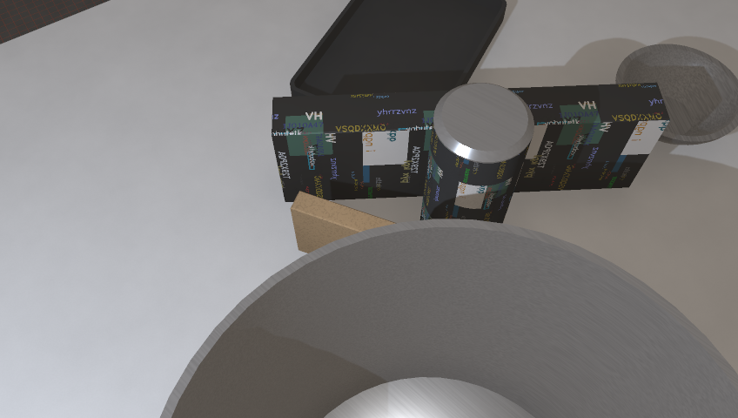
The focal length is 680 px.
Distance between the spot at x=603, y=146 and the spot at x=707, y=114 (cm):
12.6 cm
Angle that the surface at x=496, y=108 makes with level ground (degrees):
0°
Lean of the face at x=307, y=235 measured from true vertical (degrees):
0°
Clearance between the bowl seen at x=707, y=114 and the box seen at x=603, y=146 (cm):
0.7 cm
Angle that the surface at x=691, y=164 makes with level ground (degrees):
0°
